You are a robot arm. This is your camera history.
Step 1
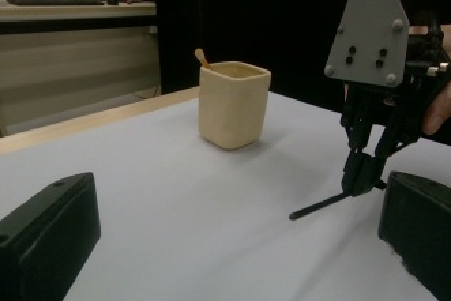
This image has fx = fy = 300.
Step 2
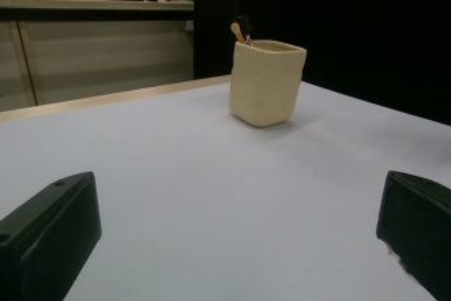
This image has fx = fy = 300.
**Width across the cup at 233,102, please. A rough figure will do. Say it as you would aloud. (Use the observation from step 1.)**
Ninety-five millimetres.

